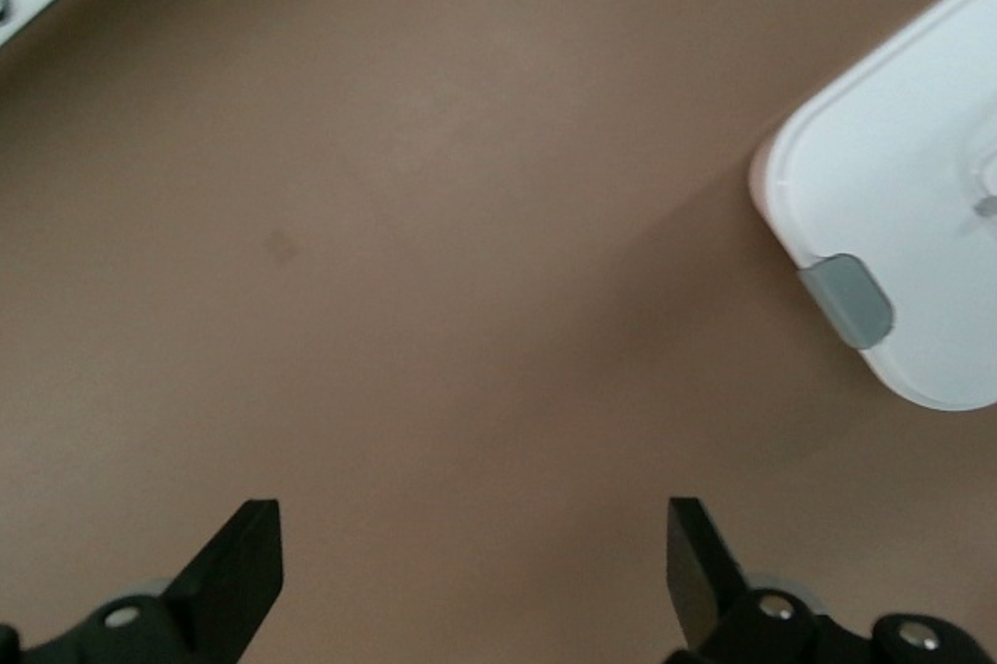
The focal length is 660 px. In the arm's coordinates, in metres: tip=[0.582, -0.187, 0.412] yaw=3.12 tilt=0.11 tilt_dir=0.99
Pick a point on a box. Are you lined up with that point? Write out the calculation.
Box: pixel (937, 225)
Where the gripper would land: (532, 251)
Offset right in the image: about 0.259 m
Offset up in the image: about 0.039 m
Image right, in the arm's axes = (cos(yaw), sin(yaw)) = (cos(3.12), sin(3.12)) = (-1.000, 0.022)
Image up, in the arm's axes = (-sin(yaw), cos(yaw)) = (-0.022, -1.000)
Move = offset right * image right + offset up * image up = 0.259 * (-1.000, 0.022) + 0.039 * (-0.022, -1.000) = (-0.260, -0.033) m
Goal = tip + move = (0.582, -0.187) + (-0.260, -0.033) = (0.322, -0.220) m
Length of the move = sqrt((-0.260)^2 + (-0.033)^2) = 0.262 m
Lined up (within 0.02 m)? 0.262 >= 0.02, so no
